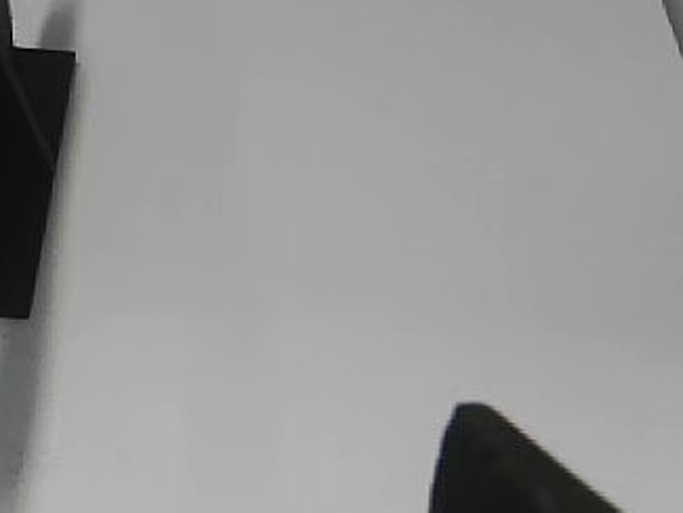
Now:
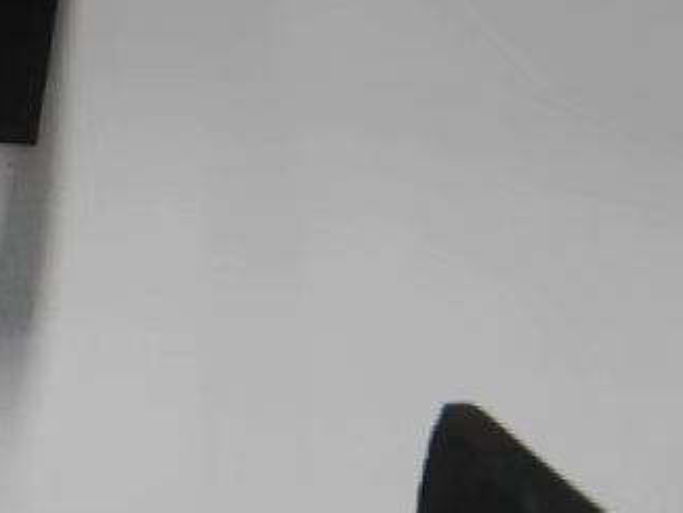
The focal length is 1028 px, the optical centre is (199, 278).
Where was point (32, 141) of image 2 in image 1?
[26, 315]
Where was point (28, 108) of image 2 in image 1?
[25, 285]
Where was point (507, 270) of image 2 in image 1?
hidden
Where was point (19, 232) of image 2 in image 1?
[12, 395]
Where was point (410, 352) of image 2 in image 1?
[379, 505]
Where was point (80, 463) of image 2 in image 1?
out of view
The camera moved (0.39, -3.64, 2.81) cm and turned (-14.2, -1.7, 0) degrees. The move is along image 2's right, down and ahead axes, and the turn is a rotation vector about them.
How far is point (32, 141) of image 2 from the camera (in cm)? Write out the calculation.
In image 1: (26, 315)
Lens distortion: small
With the camera's turn undone = (26, 315) rotated by (14.2, 1.7, 0) degrees = (54, 57)
Parallax in y = 57 - 141 = -84 px
Pixels from centre = 57 - 278 = -221 px
Depth = (focal length · move down - pixels from centre · move ahead) / parallax = (1028 · (-3.64) - (-221) · 2.81) / (-84) = (-3741.92 - (-621.01)) / (-84) = -3120.91 / (-84) = 37.2 cm
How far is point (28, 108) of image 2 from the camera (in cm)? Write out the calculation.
In image 1: (25, 285)
Lens distortion: small
With the camera's turn undone = (25, 285) rotated by (14.2, 1.7, 0) degrees = (52, 26)
Parallax in y = 26 - 108 = -82 px
Pixels from centre = 26 - 278 = -252 px
Depth = (focal length · move down - pixels from centre · move ahead) / parallax = (1028 · (-3.64) - (-252) · 2.81) / (-82) = (-3741.92 - (-708.12)) / (-82) = -3033.8 / (-82) = 37.0 cm
